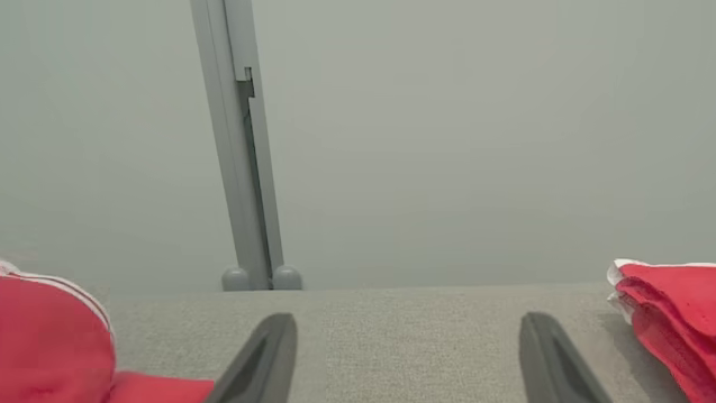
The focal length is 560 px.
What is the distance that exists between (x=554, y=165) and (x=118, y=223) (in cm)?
57.7

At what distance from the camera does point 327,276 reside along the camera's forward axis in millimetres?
775

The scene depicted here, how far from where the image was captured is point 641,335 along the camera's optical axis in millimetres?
298

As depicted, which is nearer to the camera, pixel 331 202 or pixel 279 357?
pixel 279 357

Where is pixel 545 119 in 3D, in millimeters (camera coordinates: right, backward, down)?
(226, -686, -99)

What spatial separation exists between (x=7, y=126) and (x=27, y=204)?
0.10 metres

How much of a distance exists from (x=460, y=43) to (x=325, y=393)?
49.8 cm

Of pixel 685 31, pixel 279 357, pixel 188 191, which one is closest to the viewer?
pixel 279 357

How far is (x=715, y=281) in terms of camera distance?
312mm

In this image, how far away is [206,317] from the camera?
390 millimetres

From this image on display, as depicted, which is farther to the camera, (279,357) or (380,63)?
(380,63)

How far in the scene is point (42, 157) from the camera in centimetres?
75.3

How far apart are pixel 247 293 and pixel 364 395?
173 millimetres

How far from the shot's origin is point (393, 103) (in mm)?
702

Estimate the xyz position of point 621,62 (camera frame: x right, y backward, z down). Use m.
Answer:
(0.305, -0.657, -0.162)

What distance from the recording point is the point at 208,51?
0.70 m

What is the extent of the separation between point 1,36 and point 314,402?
660mm

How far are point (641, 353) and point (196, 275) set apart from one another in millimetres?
614

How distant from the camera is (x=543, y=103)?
0.68 metres

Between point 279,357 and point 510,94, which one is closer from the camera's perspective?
point 279,357

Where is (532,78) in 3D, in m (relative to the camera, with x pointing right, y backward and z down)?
(0.204, -0.674, -0.145)

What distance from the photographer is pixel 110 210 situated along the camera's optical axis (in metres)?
0.77

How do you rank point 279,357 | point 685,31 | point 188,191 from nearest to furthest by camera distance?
1. point 279,357
2. point 685,31
3. point 188,191
